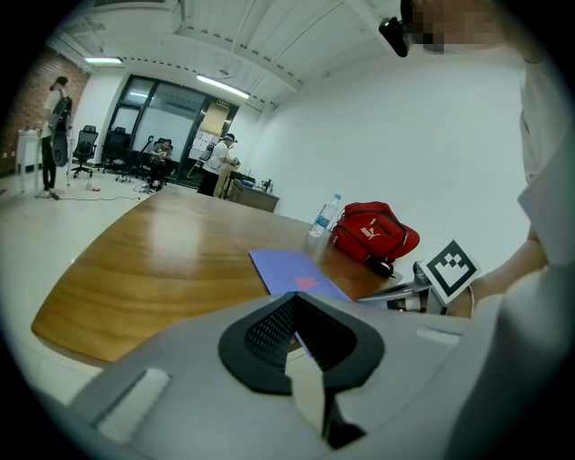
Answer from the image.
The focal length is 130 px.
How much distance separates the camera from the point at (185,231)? 0.23 m
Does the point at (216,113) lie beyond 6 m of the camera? no
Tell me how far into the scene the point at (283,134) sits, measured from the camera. 1.92 m
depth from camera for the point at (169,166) 2.58 m
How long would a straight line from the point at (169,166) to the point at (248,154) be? 2.09 m
